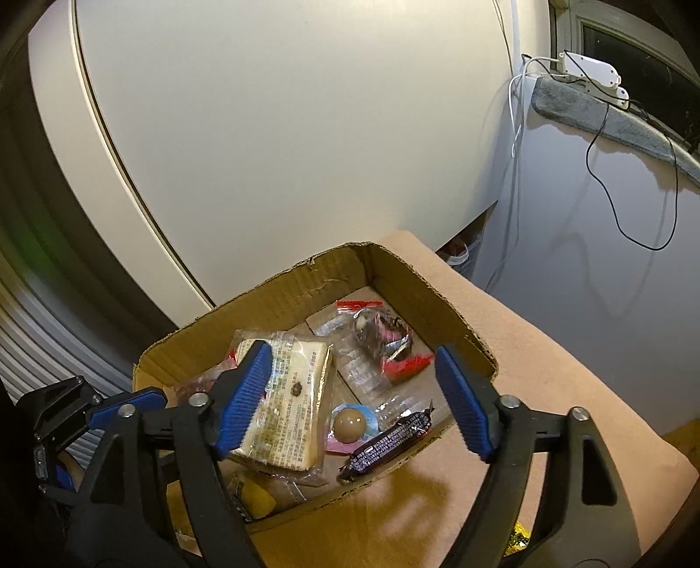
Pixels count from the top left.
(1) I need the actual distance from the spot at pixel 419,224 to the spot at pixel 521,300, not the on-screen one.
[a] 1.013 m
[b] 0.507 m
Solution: b
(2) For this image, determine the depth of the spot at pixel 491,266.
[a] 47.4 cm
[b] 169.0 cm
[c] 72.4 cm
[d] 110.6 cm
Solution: c
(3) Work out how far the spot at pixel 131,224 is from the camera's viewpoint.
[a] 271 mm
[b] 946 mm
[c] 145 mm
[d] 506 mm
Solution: c
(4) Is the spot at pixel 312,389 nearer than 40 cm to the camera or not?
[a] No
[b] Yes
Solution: b
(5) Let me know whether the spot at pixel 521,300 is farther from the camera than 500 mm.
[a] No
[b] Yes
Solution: b
